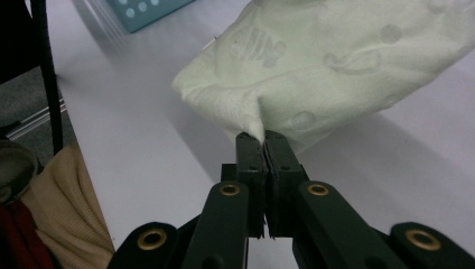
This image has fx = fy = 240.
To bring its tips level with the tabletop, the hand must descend 6 cm.
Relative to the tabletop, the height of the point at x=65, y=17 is 0 cm.
